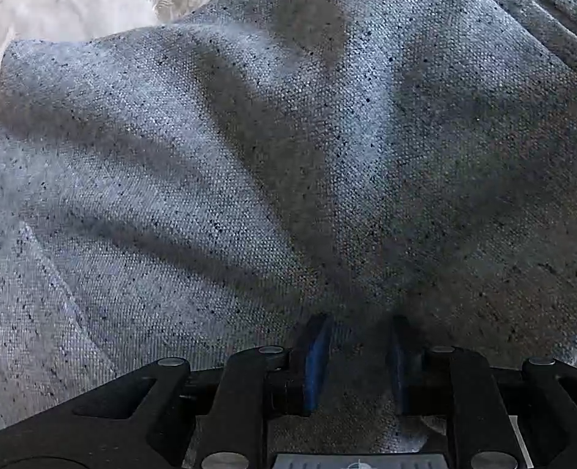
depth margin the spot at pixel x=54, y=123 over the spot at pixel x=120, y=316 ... 2cm.
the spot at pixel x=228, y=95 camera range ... 15cm.
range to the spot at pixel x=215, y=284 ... 14cm.
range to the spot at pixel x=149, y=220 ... 15cm.
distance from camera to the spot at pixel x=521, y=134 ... 13cm.
